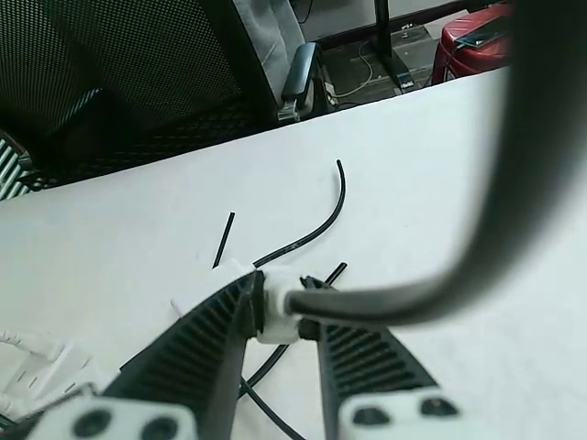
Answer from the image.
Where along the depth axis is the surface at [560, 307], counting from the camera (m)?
0.225m
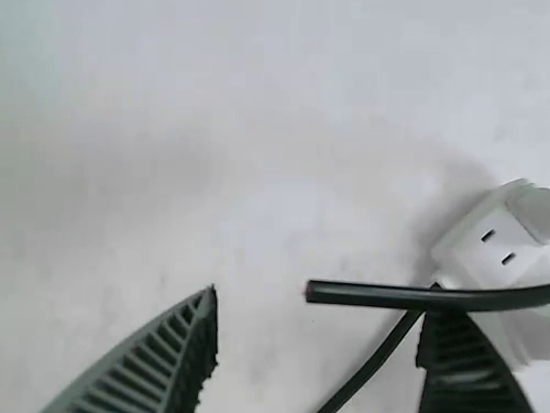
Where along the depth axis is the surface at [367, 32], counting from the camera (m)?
0.250m
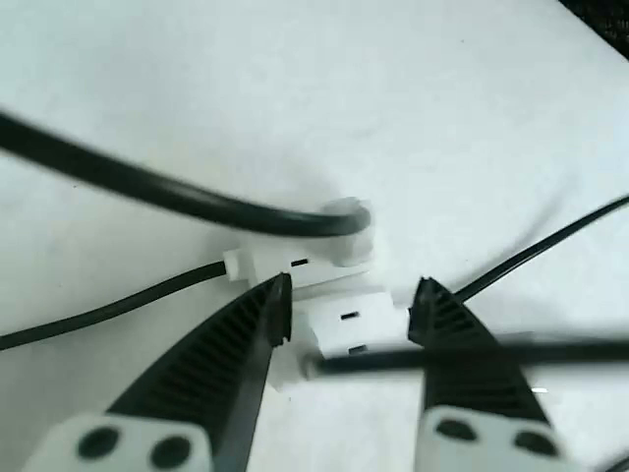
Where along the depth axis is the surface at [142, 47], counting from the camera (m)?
0.192m
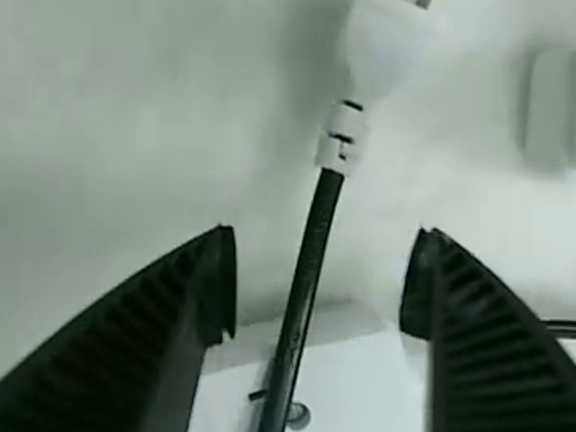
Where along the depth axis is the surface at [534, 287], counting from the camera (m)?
0.168m
